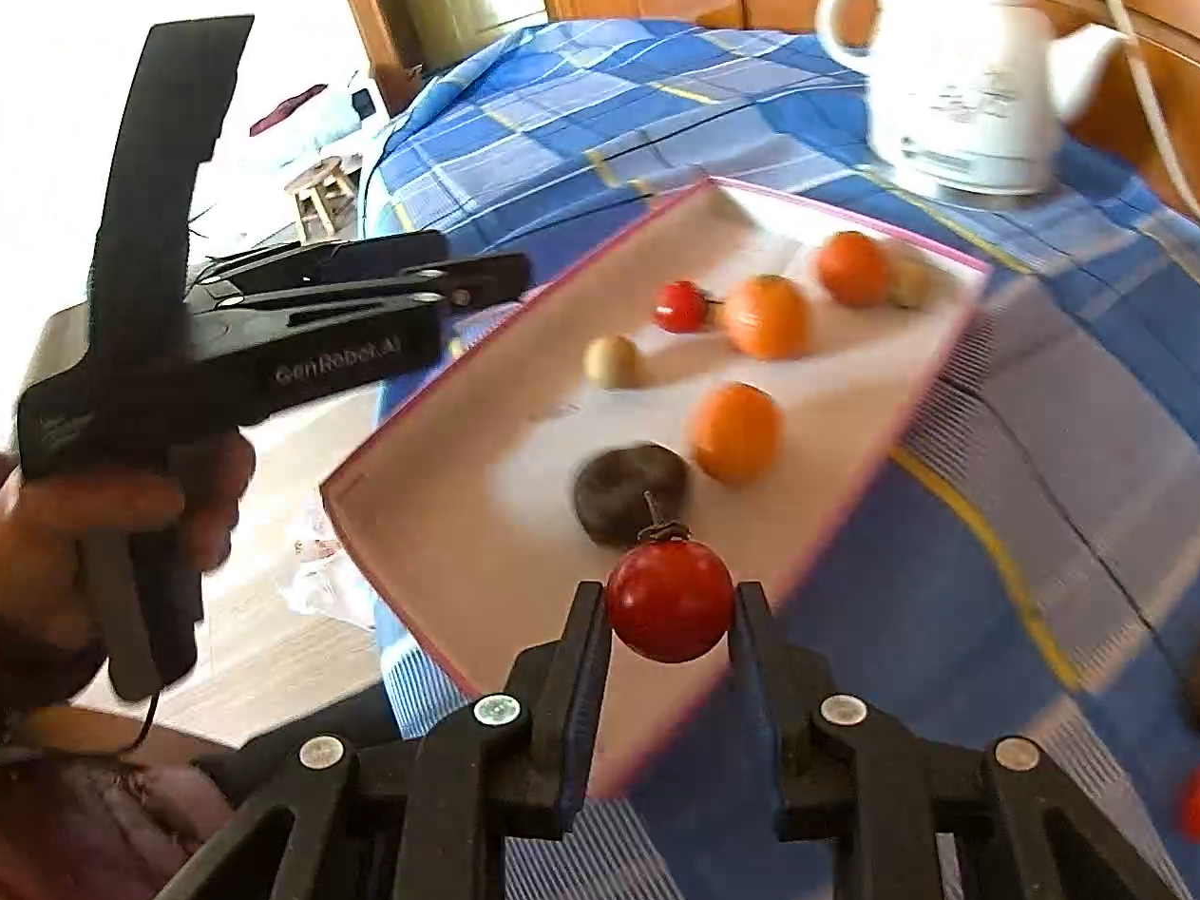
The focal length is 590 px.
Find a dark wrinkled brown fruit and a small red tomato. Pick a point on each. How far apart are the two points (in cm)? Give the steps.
Dark wrinkled brown fruit: at (614, 481), depth ≈ 21.6 cm
Small red tomato: at (682, 309), depth ≈ 28.2 cm
Offset in the image plane ≈ 8.4 cm
Depth offset = 28.2 - 21.6 = 6.6 cm
Total distance = sqrt(offset in the image plane^2 + depth offset^2) = sqrt(8.4^2 + 6.6^2) = 10.7 cm
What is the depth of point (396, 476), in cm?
26.0
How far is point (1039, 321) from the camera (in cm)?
26.6
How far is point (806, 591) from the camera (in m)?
0.203
